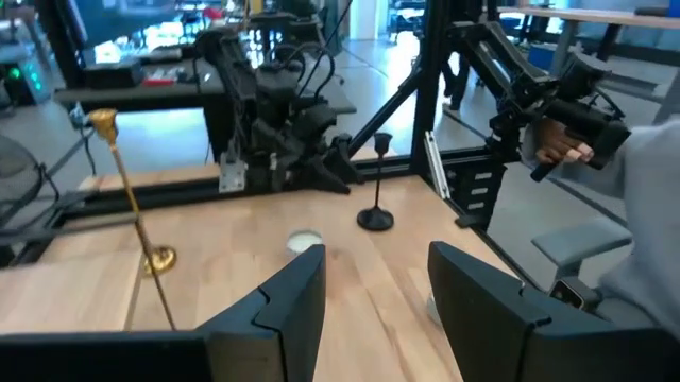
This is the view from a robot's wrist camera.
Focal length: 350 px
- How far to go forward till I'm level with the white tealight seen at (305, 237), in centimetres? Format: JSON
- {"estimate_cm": 39.8}
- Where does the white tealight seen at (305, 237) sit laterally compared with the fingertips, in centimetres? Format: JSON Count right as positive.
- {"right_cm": -7.2}
